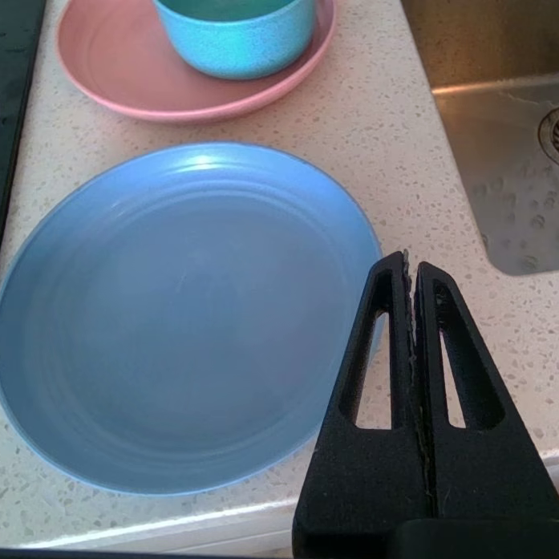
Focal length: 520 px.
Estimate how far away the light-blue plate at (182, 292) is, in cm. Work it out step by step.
True span ~ 20.3 cm
Edge pixels: (112, 489), (236, 143)
Apparent span = sqrt((236 - 112)**2 + (489 - 143)**2) = 368 px
Depth = focal length * true span / apparent span = 520 * 20.3 / 368 = 28.7 cm
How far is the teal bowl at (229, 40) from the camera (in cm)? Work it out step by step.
True span ~ 9.5 cm
Edge pixels: (170, 40), (309, 40)
Apparent span = 309 - 170 = 139 px
Depth = focal length * true span / apparent span = 520 * 9.5 / 139 = 35.5 cm
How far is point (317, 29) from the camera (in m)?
0.40
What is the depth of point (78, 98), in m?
0.38
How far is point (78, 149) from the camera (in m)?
0.36
